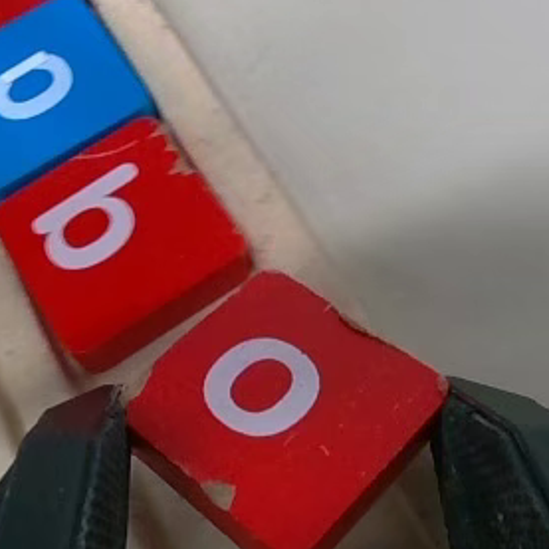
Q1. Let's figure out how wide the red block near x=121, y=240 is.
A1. That'd be about 3.1 centimetres.

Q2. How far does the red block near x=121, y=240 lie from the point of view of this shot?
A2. About 11.8 centimetres from the camera.

